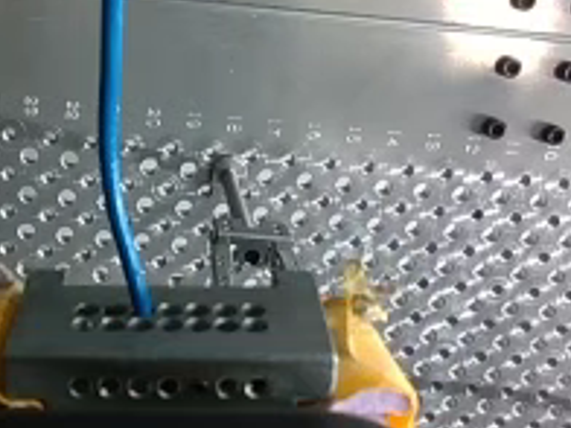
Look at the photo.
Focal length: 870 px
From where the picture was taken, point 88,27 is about 41 centimeters away.
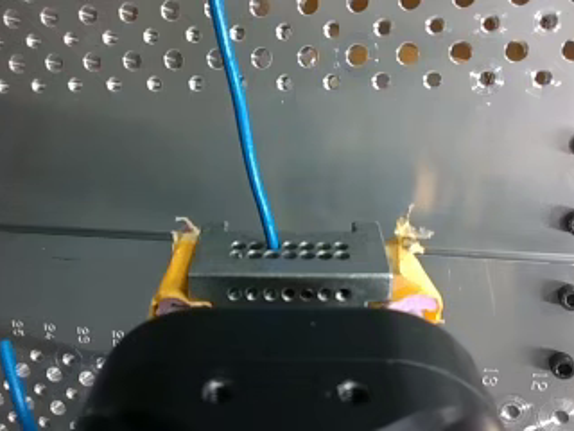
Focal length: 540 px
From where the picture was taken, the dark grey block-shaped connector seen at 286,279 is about 11 centimeters away.
